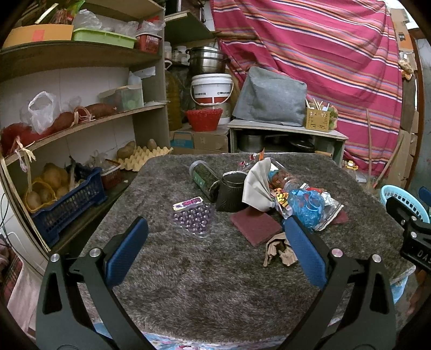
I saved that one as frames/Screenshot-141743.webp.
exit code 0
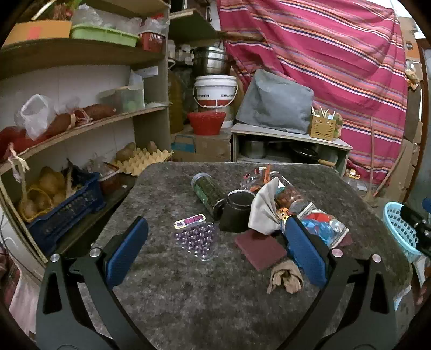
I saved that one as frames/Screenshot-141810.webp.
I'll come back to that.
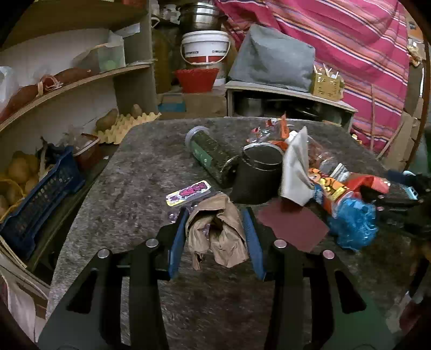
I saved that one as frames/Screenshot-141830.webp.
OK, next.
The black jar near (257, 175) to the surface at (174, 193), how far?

0.122 m.

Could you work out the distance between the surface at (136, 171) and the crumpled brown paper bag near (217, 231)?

0.241 m.

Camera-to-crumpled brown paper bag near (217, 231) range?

0.108 m.

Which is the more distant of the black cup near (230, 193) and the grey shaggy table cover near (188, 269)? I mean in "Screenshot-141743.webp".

The black cup.

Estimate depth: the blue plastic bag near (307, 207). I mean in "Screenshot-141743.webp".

0.205 m.

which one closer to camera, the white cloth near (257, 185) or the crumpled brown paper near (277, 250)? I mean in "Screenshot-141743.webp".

The crumpled brown paper.

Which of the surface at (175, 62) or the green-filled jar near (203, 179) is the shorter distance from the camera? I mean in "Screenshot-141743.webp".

The green-filled jar near (203, 179).

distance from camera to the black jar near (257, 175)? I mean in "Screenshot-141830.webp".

0.199 m.

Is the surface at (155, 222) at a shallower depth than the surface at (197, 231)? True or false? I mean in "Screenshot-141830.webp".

False.

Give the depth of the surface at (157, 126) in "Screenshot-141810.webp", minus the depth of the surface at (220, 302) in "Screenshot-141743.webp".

0.722 m.

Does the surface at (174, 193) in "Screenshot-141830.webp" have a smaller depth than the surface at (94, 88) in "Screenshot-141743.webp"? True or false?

True.

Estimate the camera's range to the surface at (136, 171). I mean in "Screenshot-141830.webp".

0.292 m.

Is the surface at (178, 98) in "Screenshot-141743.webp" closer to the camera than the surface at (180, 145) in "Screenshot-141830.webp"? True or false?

False.

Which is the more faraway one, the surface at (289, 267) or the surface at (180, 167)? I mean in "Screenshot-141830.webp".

The surface at (180, 167).

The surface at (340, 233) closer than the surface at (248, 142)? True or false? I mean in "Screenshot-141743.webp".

True.

